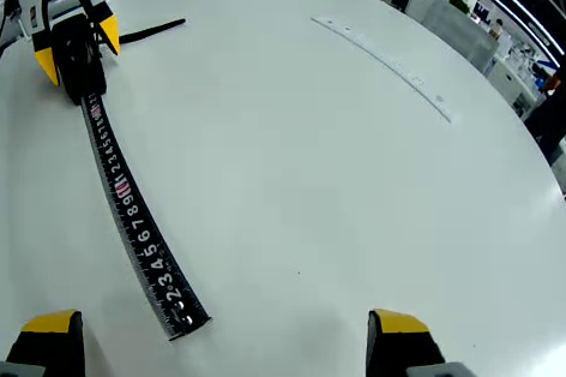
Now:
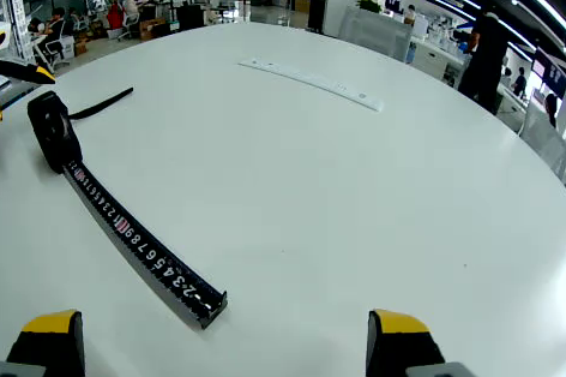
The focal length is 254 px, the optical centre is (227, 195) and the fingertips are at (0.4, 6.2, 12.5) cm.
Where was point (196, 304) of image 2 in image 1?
[175, 315]
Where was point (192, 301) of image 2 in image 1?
[173, 310]
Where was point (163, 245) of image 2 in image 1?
[159, 229]
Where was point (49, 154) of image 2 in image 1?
[68, 83]
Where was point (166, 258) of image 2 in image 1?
[158, 246]
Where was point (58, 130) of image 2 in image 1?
[79, 59]
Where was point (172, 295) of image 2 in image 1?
[153, 295]
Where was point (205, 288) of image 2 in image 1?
[191, 299]
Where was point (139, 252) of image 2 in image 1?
[132, 229]
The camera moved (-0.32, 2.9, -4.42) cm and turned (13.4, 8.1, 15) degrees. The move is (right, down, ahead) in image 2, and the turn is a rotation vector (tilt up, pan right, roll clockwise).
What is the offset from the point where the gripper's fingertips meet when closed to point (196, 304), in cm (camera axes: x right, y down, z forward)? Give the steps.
Match in image 1: (175, 315)
Lens distortion: large, but it mostly cancels out here
With the camera's turn undone = (175, 315) rotated by (-13.4, -8.1, -15) degrees = (173, 421)
Disparity in y = 421 − 304 = 117 px
Pixels from centre = 421 − 195 = 226 px
Depth = (focal length × move down − pixels from centre × move ahead) / disparity = (254 × 2.9 − 226 × (-4.42)) / 117 = (736.6 − (-998.92)) / 117 = 1735.52 / 117 = 14.8 cm
Right of the camera ≈ -2.0 cm
Down from the camera ≈ 6.8 cm
From the fingertips = (right, down, depth) − fingertips = (-2.0, 6.8, 14.8) − (0.4, 6.2, 12.5) = (-2.4, 0.6, 2.3) cm
Between the fingers? no
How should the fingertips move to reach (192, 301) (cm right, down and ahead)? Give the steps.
Match in image 1: (173, 310)
Lens distortion: large, but it mostly cancels out here
With the camera's turn undone = (173, 310) rotated by (-13.4, -8.1, -15) degrees = (170, 416)
Disparity in y = 416 − 301 = 115 px
Pixels from centre = 416 − 195 = 221 px
Depth = (focal length × move down − pixels from centre × move ahead) / disparity = (254 × 2.9 − 221 × (-4.42)) / 115 = (736.6 − (-976.82)) / 115 = 1713.42 / 115 = 14.9 cm
Right of the camera ≈ -2.2 cm
Down from the camera ≈ 6.7 cm
From the fingertips = (right, down, depth) − fingertips = (-2.2, 6.7, 14.9) − (0.4, 6.2, 12.5) = (-2.6, 0.5, 2.4) cm
Between the fingers? no
